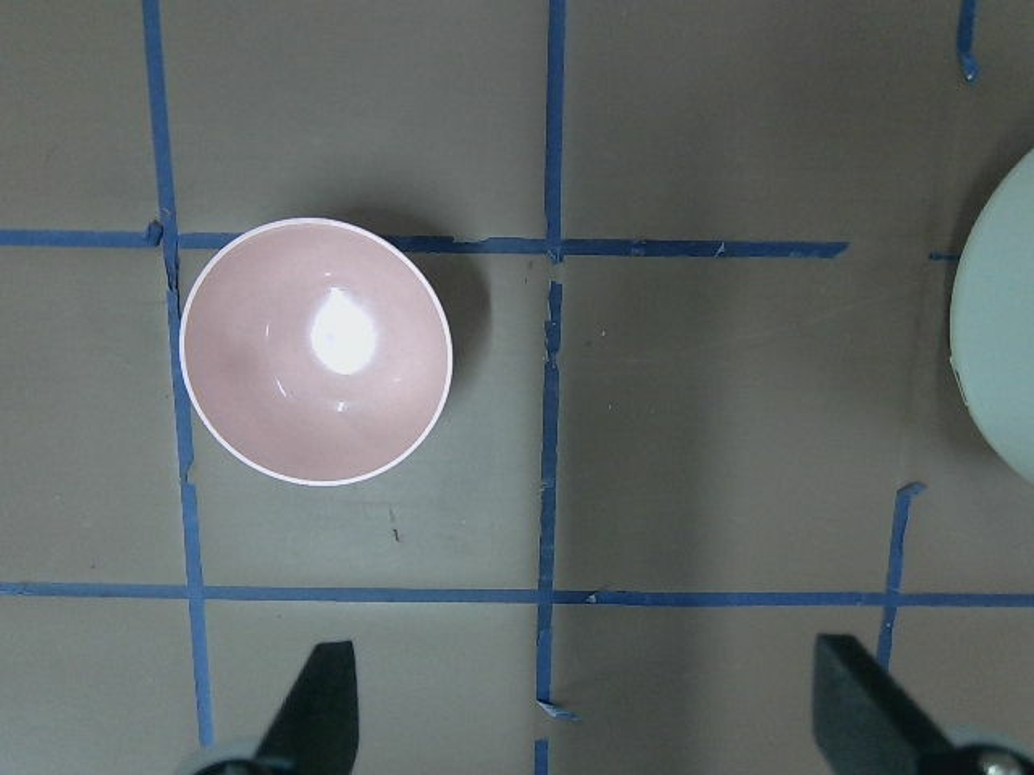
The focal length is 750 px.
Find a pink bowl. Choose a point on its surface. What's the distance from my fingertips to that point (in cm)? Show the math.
Where the fingertips would meet: pixel (579, 658), depth ≈ 16.0 cm
Pink bowl: pixel (317, 346), depth ≈ 47.5 cm
Ahead = object depth - fingertip depth = 47.5 - 16.0 = 31.5 cm
Right of the fingertips ≈ -14.3 cm
Down from the fingertips ≈ -8.4 cm
Distance = √(ahead² + right² + down²) = √(31.5² + (-14.3)² + (-8.4)²) = 35.6 cm
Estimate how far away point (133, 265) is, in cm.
47.0
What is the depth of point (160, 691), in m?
0.530
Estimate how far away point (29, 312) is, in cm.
47.5
